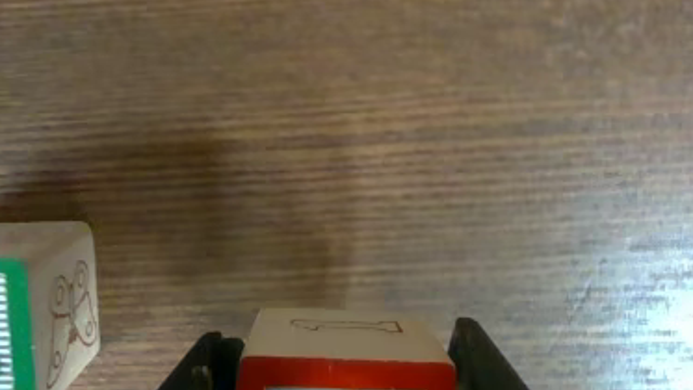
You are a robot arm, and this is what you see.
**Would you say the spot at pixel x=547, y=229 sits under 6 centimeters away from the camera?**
nope

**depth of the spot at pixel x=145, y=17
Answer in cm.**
roughly 12.4 centimeters

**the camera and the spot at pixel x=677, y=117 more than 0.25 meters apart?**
nope

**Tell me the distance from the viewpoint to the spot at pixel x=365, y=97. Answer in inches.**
roughly 5.1 inches

